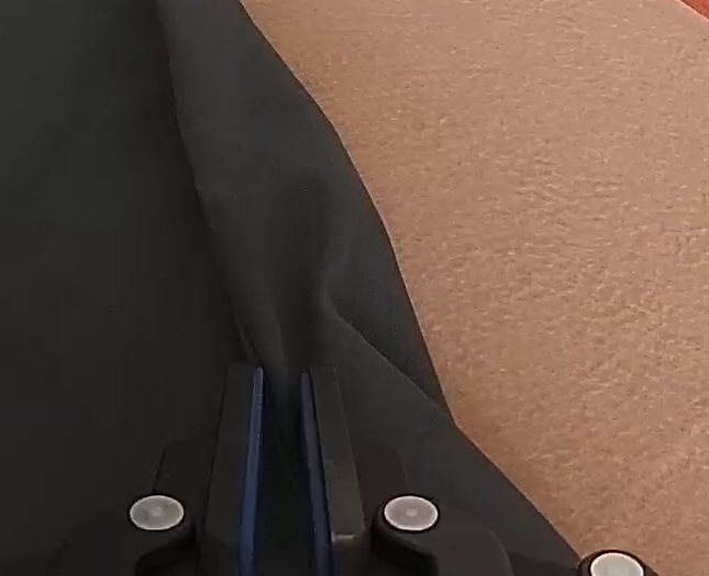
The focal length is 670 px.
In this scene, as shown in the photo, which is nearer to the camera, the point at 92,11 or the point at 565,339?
the point at 565,339

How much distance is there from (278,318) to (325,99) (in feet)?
0.229

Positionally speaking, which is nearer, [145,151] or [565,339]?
[565,339]

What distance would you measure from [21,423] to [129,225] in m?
0.062

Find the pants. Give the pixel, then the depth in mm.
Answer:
(3,160), 185 mm

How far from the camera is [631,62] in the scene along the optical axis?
0.189m

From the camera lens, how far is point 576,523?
0.136 m

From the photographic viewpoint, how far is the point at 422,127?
0.177 m

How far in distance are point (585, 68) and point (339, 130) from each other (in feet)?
0.260

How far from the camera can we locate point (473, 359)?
0.496ft

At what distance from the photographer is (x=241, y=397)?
0.105 metres

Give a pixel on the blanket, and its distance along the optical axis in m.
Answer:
(647, 215), 0.167 m

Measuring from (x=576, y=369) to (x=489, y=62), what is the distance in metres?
0.093

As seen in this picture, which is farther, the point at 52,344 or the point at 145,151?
the point at 145,151

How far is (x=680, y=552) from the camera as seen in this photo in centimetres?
13.2

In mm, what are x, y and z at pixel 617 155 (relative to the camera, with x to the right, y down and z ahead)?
(74, -35, 174)

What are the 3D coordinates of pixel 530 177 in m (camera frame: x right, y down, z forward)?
(0.047, -0.028, 0.171)

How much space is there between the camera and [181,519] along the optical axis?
0.256ft

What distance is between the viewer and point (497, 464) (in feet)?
0.464
